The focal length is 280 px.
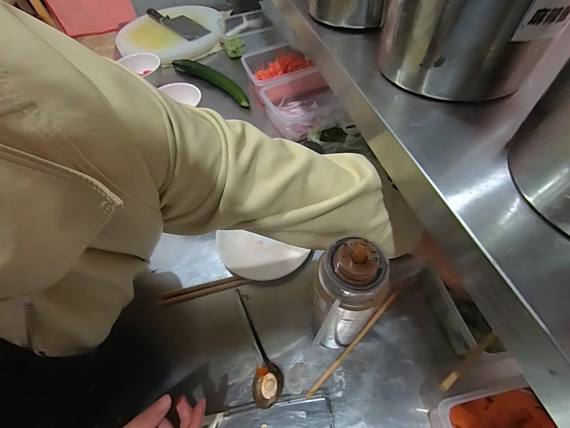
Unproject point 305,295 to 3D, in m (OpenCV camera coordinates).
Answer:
(0.033, 0.133, 0.456)

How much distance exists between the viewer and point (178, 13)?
1.073 metres

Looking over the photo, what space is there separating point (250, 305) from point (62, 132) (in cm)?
37.5

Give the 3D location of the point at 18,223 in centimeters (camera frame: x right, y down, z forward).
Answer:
(-13.4, 0.5, 14.1)

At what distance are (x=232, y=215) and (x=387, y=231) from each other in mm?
173

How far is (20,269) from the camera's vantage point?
0.479 ft

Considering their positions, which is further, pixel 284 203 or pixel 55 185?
pixel 284 203

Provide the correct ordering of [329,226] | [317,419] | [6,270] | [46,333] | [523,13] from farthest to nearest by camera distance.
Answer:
[317,419], [329,226], [46,333], [523,13], [6,270]

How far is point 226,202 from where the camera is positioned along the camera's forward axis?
0.785 feet

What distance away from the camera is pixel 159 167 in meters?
0.193

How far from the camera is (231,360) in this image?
1.343 feet

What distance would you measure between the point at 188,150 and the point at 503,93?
0.258 metres

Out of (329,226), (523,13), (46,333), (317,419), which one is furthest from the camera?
(317,419)

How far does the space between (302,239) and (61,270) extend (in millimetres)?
227

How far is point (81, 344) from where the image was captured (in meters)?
0.256

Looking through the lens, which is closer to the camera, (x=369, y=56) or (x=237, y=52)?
(x=369, y=56)

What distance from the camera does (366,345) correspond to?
0.408 m

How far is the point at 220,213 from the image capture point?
0.245 metres

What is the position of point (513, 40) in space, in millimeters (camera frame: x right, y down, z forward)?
(158, -120, 194)

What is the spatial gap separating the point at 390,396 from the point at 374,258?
0.258m

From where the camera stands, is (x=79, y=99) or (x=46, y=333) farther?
(x=46, y=333)

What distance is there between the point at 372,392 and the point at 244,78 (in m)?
0.894

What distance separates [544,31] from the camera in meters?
0.192
